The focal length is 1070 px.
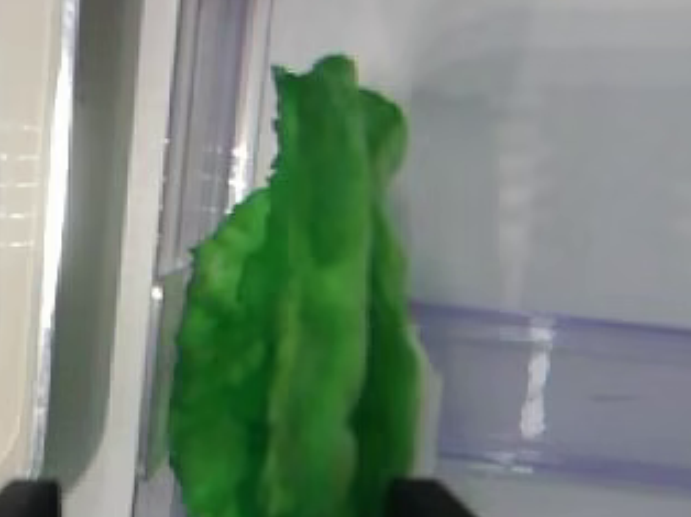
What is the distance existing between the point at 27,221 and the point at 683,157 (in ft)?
0.444

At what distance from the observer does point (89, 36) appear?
0.222 m

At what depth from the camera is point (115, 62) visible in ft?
0.739

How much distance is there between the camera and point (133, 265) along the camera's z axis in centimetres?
22.8

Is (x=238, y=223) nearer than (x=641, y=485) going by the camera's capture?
Yes

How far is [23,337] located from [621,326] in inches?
4.99

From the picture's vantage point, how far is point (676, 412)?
0.232 metres

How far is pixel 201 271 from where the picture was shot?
215mm

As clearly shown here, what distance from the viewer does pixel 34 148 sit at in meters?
0.224

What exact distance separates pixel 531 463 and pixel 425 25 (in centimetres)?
9.4

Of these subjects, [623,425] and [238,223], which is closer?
[238,223]

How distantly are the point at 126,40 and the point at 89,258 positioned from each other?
0.047 meters

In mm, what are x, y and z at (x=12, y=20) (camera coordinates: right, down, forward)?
(-69, -50, 222)

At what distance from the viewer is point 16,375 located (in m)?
0.228

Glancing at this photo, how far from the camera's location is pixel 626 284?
229 mm

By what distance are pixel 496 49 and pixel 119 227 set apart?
86 millimetres

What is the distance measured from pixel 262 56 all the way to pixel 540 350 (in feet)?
0.277

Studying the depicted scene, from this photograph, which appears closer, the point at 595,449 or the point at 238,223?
the point at 238,223

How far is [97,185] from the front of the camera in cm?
22.7

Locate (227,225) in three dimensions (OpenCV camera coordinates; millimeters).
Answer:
(-23, -7, 214)

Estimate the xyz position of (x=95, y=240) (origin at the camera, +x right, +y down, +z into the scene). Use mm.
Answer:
(-54, -4, 229)
